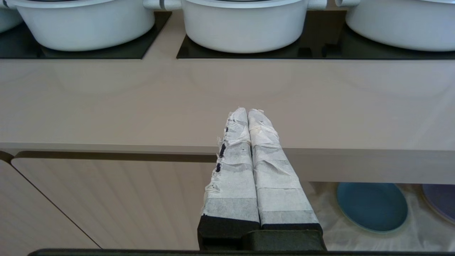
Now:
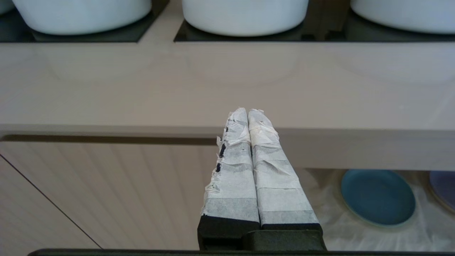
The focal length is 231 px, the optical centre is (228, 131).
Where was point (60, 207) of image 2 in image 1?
[69, 216]
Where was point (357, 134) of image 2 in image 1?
[349, 153]
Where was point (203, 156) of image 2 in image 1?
[205, 173]
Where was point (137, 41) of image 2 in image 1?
[141, 57]
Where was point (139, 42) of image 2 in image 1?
[144, 59]
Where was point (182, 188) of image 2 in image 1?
[186, 200]
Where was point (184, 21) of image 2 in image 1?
[186, 37]
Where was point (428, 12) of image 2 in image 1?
[418, 31]
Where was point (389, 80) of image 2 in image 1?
[381, 99]
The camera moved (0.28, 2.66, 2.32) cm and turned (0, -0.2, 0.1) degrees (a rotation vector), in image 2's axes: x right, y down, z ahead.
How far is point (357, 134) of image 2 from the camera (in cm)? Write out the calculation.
Match in image 1: (349, 153)
Lens distortion: small
Corrected for the turn = (349, 153) rotated by (0, 0.2, -0.1) degrees = (350, 153)
Disparity in y = 153 - 134 = 19 px
Pixels from centre = 153 - 131 = 22 px
Depth = (focal length · move down - pixels from centre · move ahead) / disparity = (231 · 2.66 - 22 · 2.32) / 19 = (614.46 - 51.04) / 19 = 563.42 / 19 = 29.7 cm
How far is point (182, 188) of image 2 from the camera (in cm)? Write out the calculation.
Match in image 1: (186, 200)
Lens distortion: small
Corrected for the turn = (186, 200) rotated by (0, 0.2, -0.1) degrees = (187, 200)
Disparity in y = 200 - 188 = 12 px
Pixels from centre = 200 - 131 = 69 px
Depth = (focal length · move down - pixels from centre · move ahead) / disparity = (231 · 2.66 - 69 · 2.32) / 12 = (614.46 - 160.08) / 12 = 454.38 / 12 = 37.9 cm
